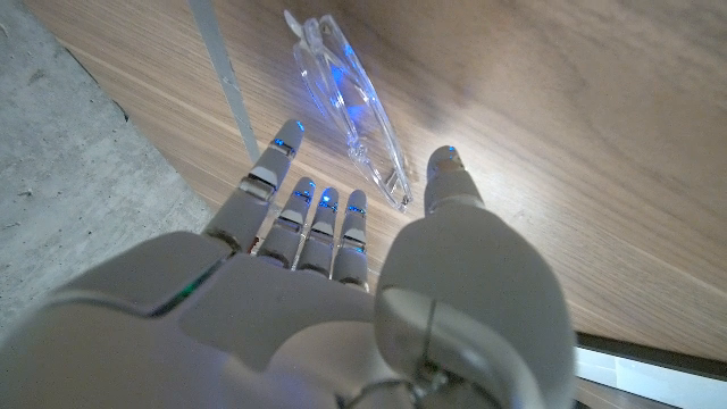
Prompt: What distance is there between the spot at (610, 273) and the spot at (89, 231) (millimetres)? Digits only.
Response: 643

Prompt: Depth-wise, the spot at (408, 105) or the spot at (227, 66): which comes first?
Response: spot at (408, 105)

Prompt: What's the camera depth reading for the spot at (89, 231) (millimetres)? Digits only.
Response: 389

Prompt: What's the camera's distance to the spot at (523, 34) (millimetres)? Digits only.
Response: 100

Prompt: How far away does the spot at (610, 273) sit from the point where this was shot (millimetres)? Digits only.
Response: 198

Prompt: Roughly how far is the spot at (227, 66) from the spot at (468, 133) in the actual scene (millimetres)? Digits only.
Response: 176

Prompt: Measure the spot at (408, 105) to the spot at (512, 138), straight line. Give it in millimetres. Digits only.
Response: 60

Prompt: How far back from the lens is the spot at (512, 138) (millimetres)? Digits only.
Response: 139

